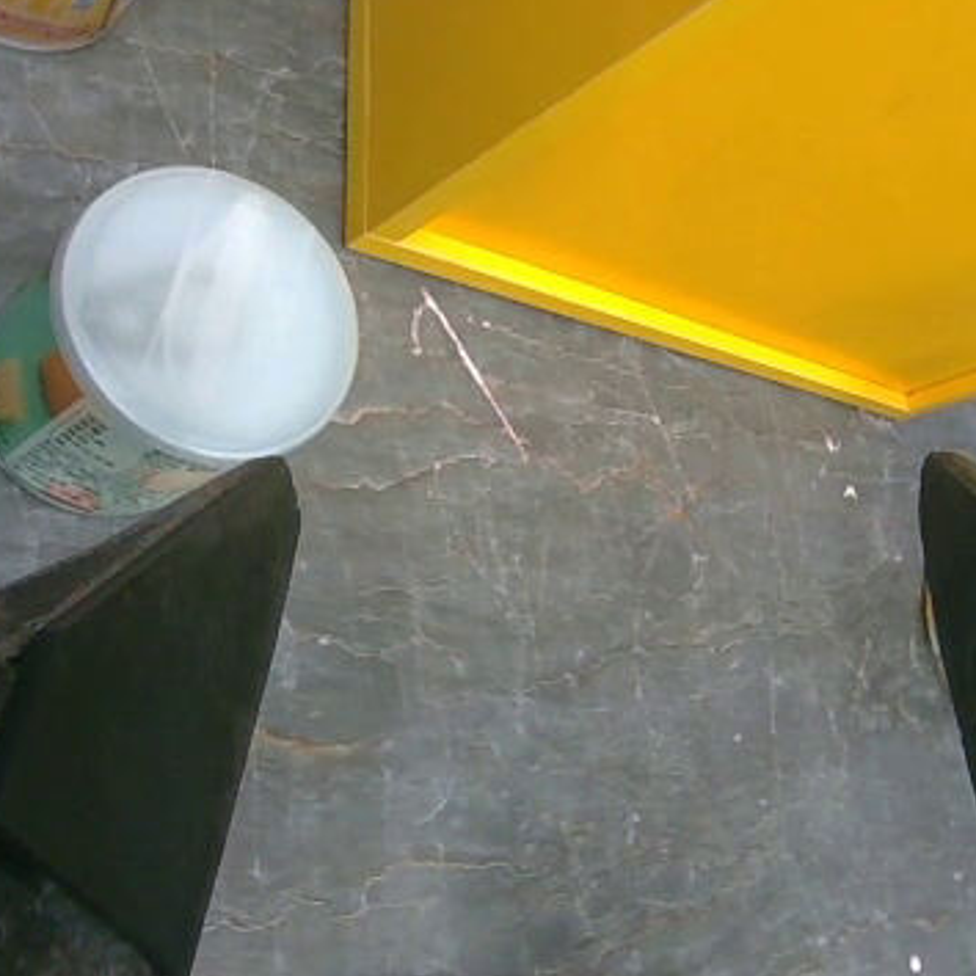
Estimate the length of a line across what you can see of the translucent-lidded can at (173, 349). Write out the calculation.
Physical size ≈ 8.9 cm
Edges: (34, 489), (305, 218)
Size in the image = sqrt((305 - 34)^2 + (489 - 218)^2) = 383 px
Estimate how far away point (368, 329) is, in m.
0.348
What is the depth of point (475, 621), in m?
0.341
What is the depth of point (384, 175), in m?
0.345
